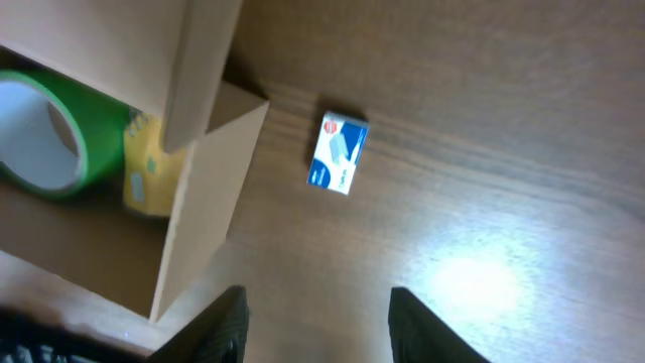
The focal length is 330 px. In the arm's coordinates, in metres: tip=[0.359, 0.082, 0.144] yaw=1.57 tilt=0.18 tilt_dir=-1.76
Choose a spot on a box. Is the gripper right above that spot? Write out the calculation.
Box: at (344, 130)
Where the gripper would land: (357, 153)
Gap right in the image ≈ -0.010 m
Gap up in the image ≈ 0.015 m
Image right, in the arm's axes = (cos(yaw), sin(yaw)) = (cos(1.57), sin(1.57)) = (0.001, 1.000)
Image up, in the arm's axes = (-sin(yaw), cos(yaw)) = (-1.000, 0.001)
Move = gap right * image right + gap up * image up = -0.010 * (0.001, 1.000) + 0.015 * (-1.000, 0.001) = (-0.015, -0.010) m
Target = tip + move = (0.359, 0.082) + (-0.015, -0.010) = (0.344, 0.072) m
Distance to move = sqrt((-0.015)^2 + (-0.010)^2) = 0.018 m
Lined up (within 0.02 m)? 0.018 < 0.02, so yes
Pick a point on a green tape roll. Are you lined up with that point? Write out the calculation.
Green tape roll: at (54, 164)
Where the gripper would land: (357, 153)
Gap right in the image ≈ -0.245 m
Gap up in the image ≈ -0.023 m
Image right, in the arm's axes = (cos(yaw), sin(yaw)) = (cos(1.57), sin(1.57)) = (0.001, 1.000)
Image up, in the arm's axes = (-sin(yaw), cos(yaw)) = (-1.000, 0.001)
Move = gap right * image right + gap up * image up = -0.245 * (0.001, 1.000) + (-0.023) * (-1.000, 0.001) = (0.023, -0.245) m
Target = tip + move = (0.359, 0.082) + (0.023, -0.245) = (0.382, -0.163) m
Distance to move = sqrt(0.023^2 + (-0.245)^2) = 0.246 m
Lined up (within 0.02 m)? 0.246 >= 0.02, so no
